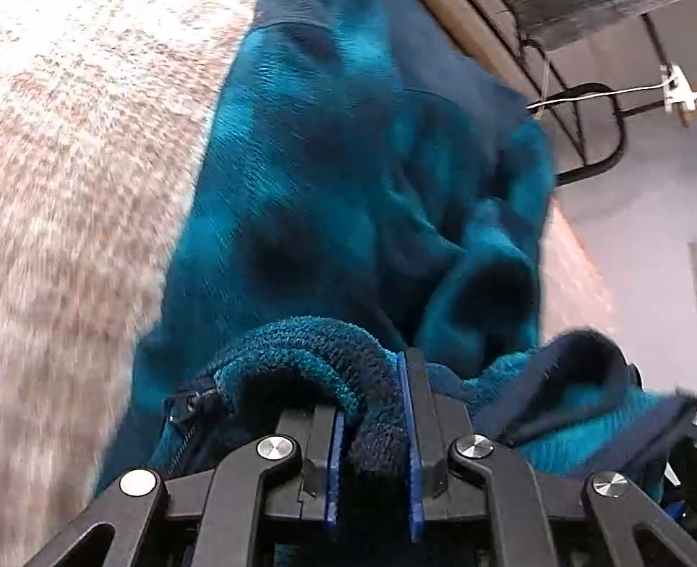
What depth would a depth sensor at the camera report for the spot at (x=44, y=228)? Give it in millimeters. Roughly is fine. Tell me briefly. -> Somewhere near 141mm.
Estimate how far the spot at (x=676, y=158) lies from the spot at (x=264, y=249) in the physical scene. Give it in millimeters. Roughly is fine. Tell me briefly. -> Estimated: 1630mm.
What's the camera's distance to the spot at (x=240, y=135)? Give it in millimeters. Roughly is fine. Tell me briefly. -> 165mm or so.
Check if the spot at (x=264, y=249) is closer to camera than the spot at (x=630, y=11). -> yep
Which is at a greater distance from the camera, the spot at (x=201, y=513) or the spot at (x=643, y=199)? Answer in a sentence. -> The more distant is the spot at (x=643, y=199).
